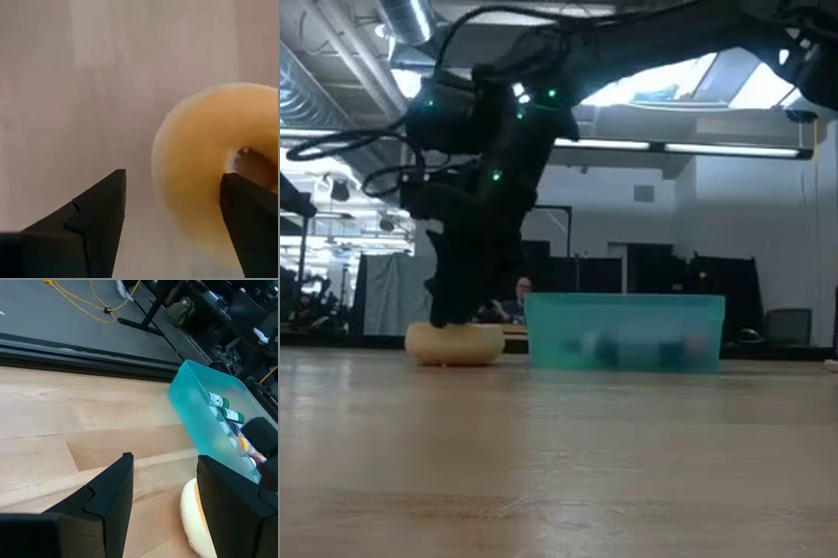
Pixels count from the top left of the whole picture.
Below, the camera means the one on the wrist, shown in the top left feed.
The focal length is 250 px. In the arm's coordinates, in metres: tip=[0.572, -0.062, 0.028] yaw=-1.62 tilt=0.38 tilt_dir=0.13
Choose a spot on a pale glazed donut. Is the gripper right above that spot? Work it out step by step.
Pale glazed donut: pixel (268, 155)
Spot straight below the gripper: (175, 180)
Error right in the picture ≈ 0.042 m
Error up in the picture ≈ 0.011 m
Picture right, in the arm's axes = (cos(yaw), sin(yaw)) = (cos(-1.62), sin(-1.62)) = (-0.049, -0.999)
Picture up, in the arm's axes = (-sin(yaw), cos(yaw)) = (0.999, -0.049)
Move = error right * picture right + error up * picture up = 0.042 * (-0.049, -0.999) + 0.011 * (0.999, -0.049) = (0.009, -0.042) m
New position = tip + move = (0.572, -0.062) + (0.009, -0.042) = (0.581, -0.104) m
Length of the move = sqrt(0.009^2 + (-0.042)^2) = 0.043 m
Lined up (within 0.02 m)? 0.043 >= 0.02, so no
